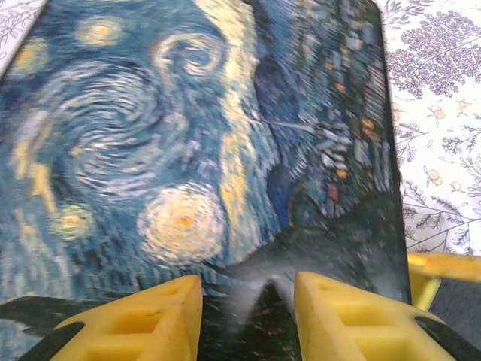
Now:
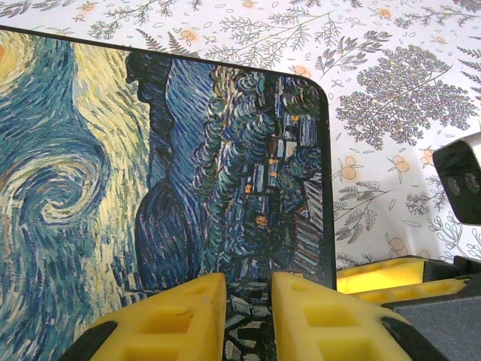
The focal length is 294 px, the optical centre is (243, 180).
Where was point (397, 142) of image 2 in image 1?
[435, 94]
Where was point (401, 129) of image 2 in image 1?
[439, 83]
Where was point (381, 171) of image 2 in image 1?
[421, 116]
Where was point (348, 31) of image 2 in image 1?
out of view
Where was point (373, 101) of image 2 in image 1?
[415, 57]
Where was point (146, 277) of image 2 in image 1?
moved
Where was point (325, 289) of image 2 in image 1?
on the gripper
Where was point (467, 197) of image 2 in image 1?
out of view
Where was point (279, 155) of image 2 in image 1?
moved
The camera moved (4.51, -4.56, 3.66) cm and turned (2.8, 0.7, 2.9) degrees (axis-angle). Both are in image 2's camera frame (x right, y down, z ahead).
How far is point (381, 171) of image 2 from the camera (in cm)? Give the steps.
In image 1: (421, 116)
Lens distortion: small
Corrected for the turn = (421, 116) rotated by (-2.8, -0.7, -2.9) degrees = (411, 123)
Parallax in y = 123 - 171 = -48 px
Pixels from centre = 123 - 180 = -57 px
Depth = (focal length * move down - pixels from centre * move ahead) / parallax = (294 * (-4.56) - (-57) * 3.66) / (-48) = (-1340.64 - (-208.62)) / (-48) = -1132.02 / (-48) = 23.6 cm
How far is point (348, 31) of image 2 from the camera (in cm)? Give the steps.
In image 1: out of view, so can't triangulate
Estimated depth ~ 29.9 cm
